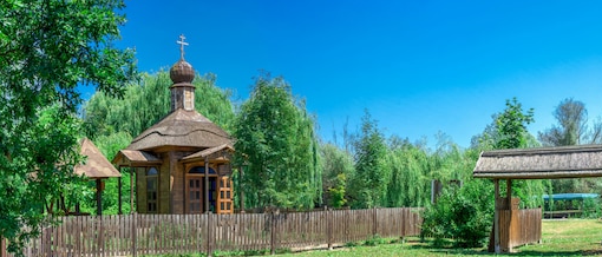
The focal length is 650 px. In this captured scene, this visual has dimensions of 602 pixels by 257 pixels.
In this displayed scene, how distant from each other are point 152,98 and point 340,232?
18.2 meters

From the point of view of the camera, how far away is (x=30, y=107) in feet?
39.8

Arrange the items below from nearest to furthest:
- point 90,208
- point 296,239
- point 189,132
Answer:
point 296,239
point 189,132
point 90,208

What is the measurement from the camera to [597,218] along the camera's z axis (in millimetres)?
39118

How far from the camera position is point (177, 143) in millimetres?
25358

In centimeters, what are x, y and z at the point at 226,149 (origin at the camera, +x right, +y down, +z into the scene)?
(-273, 75, 2348)

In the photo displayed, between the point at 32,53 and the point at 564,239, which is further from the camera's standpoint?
the point at 564,239

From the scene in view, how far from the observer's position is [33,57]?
39.2 feet

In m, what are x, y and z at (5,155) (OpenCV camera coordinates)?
(-5.67, 0.51, 12.29)

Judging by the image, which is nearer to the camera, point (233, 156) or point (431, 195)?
point (233, 156)

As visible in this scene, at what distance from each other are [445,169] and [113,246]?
19.7 metres

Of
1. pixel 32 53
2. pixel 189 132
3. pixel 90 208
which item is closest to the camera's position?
pixel 32 53

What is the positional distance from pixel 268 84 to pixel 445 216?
7352mm

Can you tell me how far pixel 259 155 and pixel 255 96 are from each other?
2096 millimetres

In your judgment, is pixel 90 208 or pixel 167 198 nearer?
pixel 167 198

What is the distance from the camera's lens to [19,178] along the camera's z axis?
13534 mm

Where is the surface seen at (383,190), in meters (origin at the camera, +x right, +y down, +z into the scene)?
(3.62, 2.74, 28.63)

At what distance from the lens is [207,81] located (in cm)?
3885

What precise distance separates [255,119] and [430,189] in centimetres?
1420

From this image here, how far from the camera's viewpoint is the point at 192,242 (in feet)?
61.5

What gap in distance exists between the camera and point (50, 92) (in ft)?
40.4

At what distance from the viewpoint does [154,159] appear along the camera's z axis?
26.1 metres

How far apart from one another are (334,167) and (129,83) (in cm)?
3162
